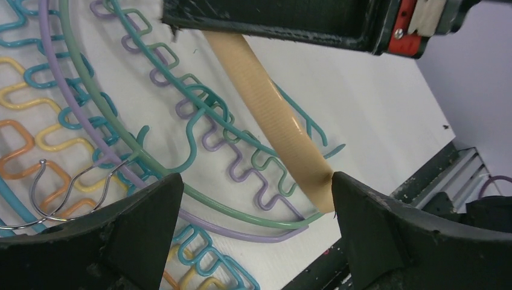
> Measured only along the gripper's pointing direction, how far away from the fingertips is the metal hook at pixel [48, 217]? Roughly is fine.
11mm.
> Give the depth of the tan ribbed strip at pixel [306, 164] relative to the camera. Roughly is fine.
136mm.
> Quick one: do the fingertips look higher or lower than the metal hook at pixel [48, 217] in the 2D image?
Higher.
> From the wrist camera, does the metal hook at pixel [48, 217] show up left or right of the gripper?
Left.
